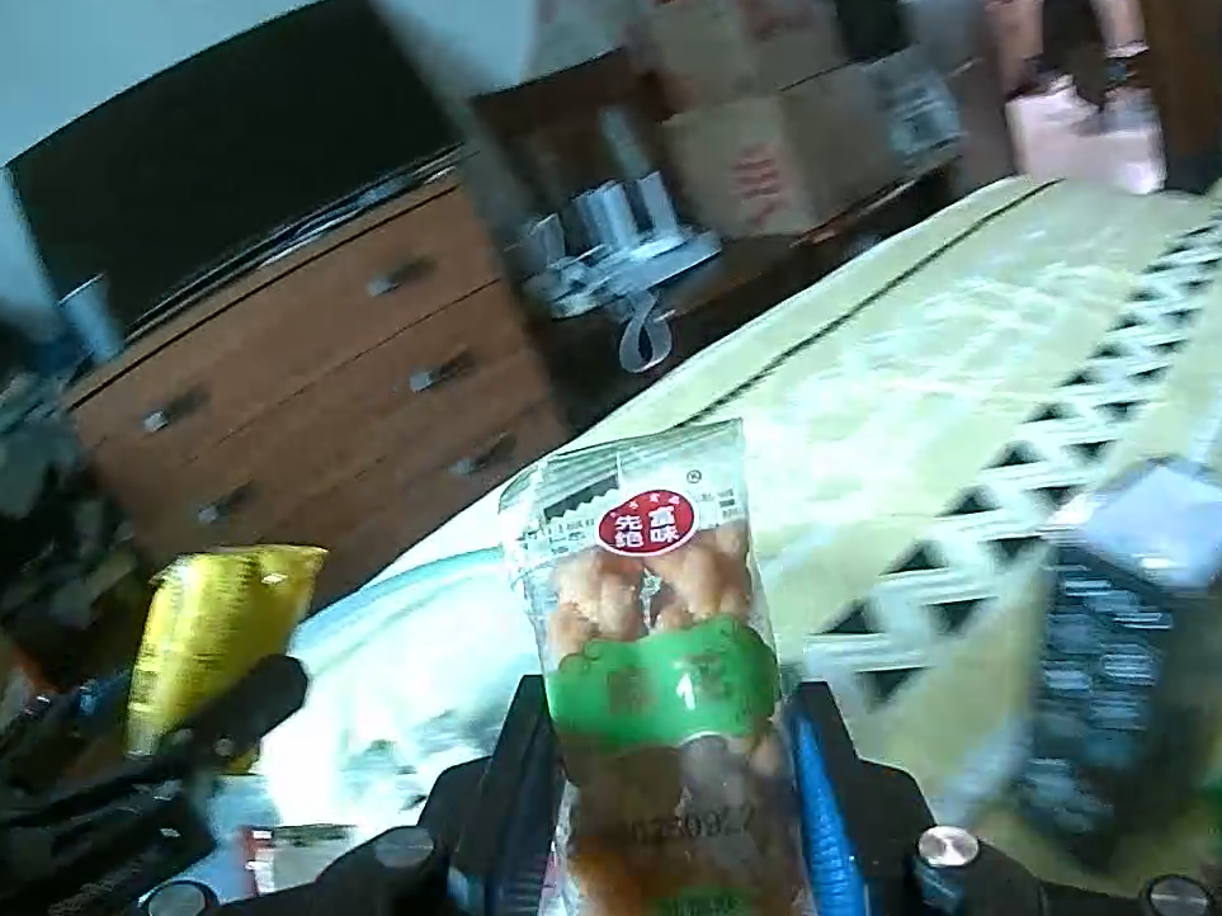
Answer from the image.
Measure the width of the green label at (704, 680) from the image.
1.7 cm
The green label at (704, 680) from the red label at (655, 520), distance?
A. 2.6 cm B. 5.3 cm
A.
I need the length of the green label at (704, 680).
A. 7.0 cm B. 14.0 cm C. 3.5 cm
C.
Range to the red label at (655, 520)?
A. 1.5 cm B. 3.0 cm C. 12.2 cm D. 6.1 cm
C.
